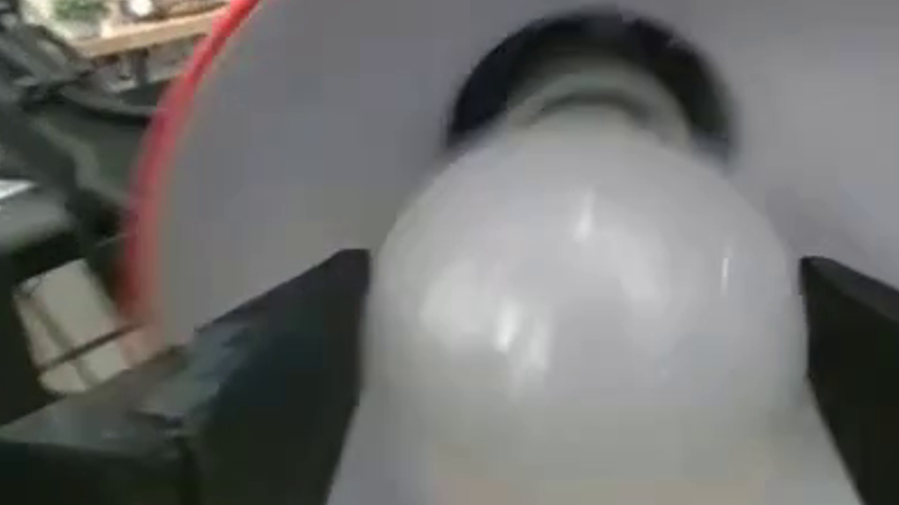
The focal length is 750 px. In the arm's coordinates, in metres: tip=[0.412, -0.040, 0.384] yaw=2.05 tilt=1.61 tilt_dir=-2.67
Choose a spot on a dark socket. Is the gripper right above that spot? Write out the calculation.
Dark socket: pixel (591, 88)
Going straight down, the gripper lands at: (587, 287)
Offset right in the picture ≈ 0.006 m
Offset up in the picture ≈ 0.025 m
Picture right, in the arm's axes = (cos(yaw), sin(yaw)) = (cos(2.05), sin(2.05)) = (-0.461, 0.887)
Picture up, in the arm's axes = (-sin(yaw), cos(yaw)) = (-0.887, -0.461)
Move = offset right · picture right + offset up · picture up = 0.006 · (-0.461, 0.887) + 0.025 · (-0.887, -0.461) = (-0.025, -0.006) m
Target = tip + move = (0.412, -0.040) + (-0.025, -0.006) = (0.387, -0.046) m
Distance to move = √((-0.025)² + (-0.006)²) = 0.026 m
Lined up (within 0.02 m)? 0.026 ≥ 0.02, so no
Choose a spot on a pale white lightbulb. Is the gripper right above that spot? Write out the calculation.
Pale white lightbulb: pixel (575, 317)
Going straight down, the gripper lands at: (587, 287)
Offset right in the picture ≈ -0.002 m
Offset up in the picture ≈ -0.019 m
Picture right, in the arm's axes = (cos(yaw), sin(yaw)) = (cos(2.05), sin(2.05)) = (-0.461, 0.887)
Picture up, in the arm's axes = (-sin(yaw), cos(yaw)) = (-0.887, -0.461)
Move = offset right · picture right + offset up · picture up = -0.002 · (-0.461, 0.887) + (-0.019) · (-0.887, -0.461) = (0.018, 0.007) m
Target = tip + move = (0.412, -0.040) + (0.018, 0.007) = (0.430, -0.033) m
Distance to move = √(0.018² + 0.007²) = 0.019 m
Lined up (within 0.02 m)? 0.019 < 0.02, so yes
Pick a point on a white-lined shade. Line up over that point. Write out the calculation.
White-lined shade: pixel (897, 65)
Going straight down, the gripper lands at: (587, 287)
Offset right in the picture ≈ 0.053 m
Offset up in the picture ≈ 0.015 m
Picture right, in the arm's axes = (cos(yaw), sin(yaw)) = (cos(2.05), sin(2.05)) = (-0.461, 0.887)
Picture up, in the arm's axes = (-sin(yaw), cos(yaw)) = (-0.887, -0.461)
Move = offset right · picture right + offset up · picture up = 0.053 · (-0.461, 0.887) + 0.015 · (-0.887, -0.461) = (-0.038, 0.040) m
Target = tip + move = (0.412, -0.040) + (-0.038, 0.040) = (0.374, 0.000) m
Distance to move = √((-0.038)² + 0.040²) = 0.055 m
Lined up before the move (within 0.02 m)? 0.055 ≥ 0.02, so no
